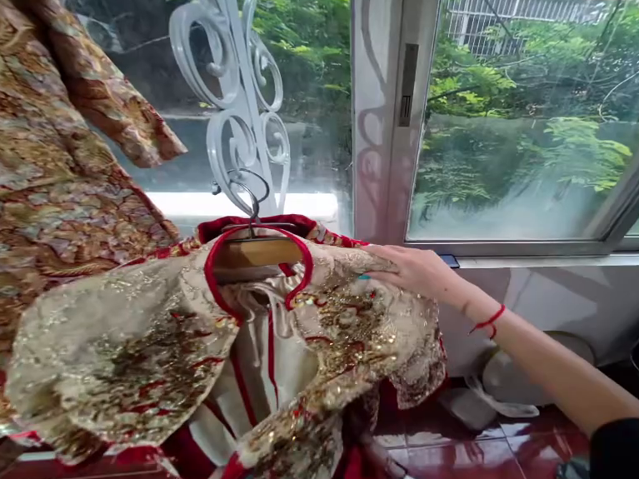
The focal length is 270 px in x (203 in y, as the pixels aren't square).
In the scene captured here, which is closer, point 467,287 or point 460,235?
point 467,287

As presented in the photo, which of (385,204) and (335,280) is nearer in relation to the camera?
(335,280)

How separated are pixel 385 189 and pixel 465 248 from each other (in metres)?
0.38

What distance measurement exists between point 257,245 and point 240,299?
85 millimetres

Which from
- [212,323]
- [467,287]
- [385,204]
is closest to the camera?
[467,287]

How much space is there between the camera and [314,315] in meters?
0.35

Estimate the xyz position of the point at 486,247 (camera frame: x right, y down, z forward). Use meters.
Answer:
(0.529, 0.039, 0.761)

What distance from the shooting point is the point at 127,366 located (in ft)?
1.12

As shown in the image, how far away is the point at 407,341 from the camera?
34.1cm

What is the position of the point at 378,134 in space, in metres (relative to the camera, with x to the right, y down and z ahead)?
(0.129, -0.311, 0.566)

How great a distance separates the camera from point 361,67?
0.49m

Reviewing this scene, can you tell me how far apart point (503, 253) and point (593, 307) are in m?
0.60

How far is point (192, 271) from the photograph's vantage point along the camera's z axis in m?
0.31

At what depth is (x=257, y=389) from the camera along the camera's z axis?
48.7cm

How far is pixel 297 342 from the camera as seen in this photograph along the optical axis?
365mm

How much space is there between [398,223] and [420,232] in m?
0.09

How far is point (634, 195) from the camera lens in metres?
0.60

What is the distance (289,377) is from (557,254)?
93.3 centimetres

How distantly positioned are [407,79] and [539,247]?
2.546 ft

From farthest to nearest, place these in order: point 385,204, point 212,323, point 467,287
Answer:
point 385,204, point 212,323, point 467,287

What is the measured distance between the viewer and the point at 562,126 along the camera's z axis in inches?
58.24

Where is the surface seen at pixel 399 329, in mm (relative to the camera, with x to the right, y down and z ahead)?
(108, 162, 356)

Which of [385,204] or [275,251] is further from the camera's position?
[385,204]
